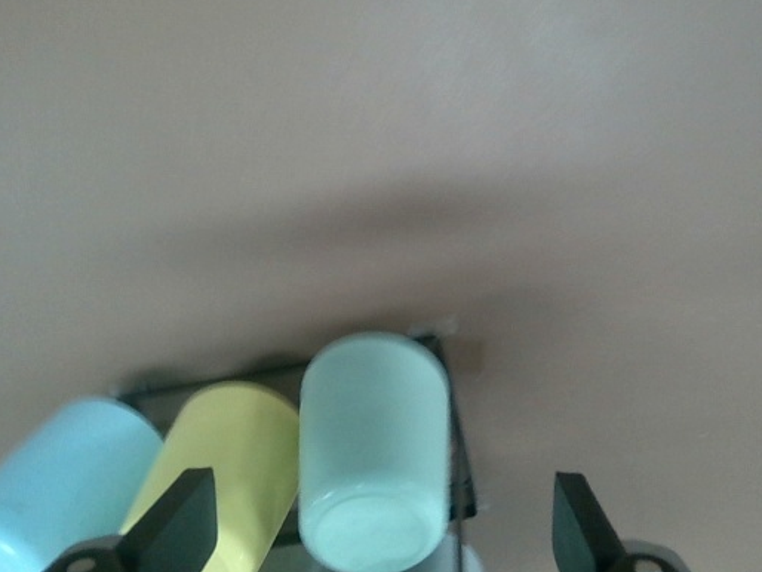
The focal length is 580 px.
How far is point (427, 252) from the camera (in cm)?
35.9
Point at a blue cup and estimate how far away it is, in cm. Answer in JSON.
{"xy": [63, 489], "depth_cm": 25.9}
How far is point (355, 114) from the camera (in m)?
0.34
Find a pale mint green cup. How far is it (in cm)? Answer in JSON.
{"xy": [375, 391], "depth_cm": 24.6}
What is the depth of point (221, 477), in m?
0.25
